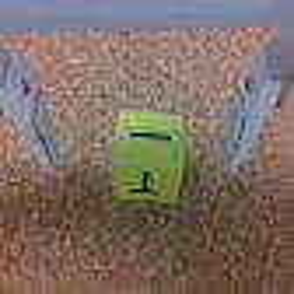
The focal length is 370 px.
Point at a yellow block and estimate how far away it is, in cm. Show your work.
Pixel: (148, 155)
Edge pixels: (148, 113), (148, 197)
Apparent span = 197 - 113 = 84 px
Real span ≈ 4.3 cm
Distance = focal length · real span / apparent span = 370 · 4.3 / 84 = 18.9 cm
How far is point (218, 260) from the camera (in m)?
0.182
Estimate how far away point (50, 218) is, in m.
0.191
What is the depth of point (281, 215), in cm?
19.9
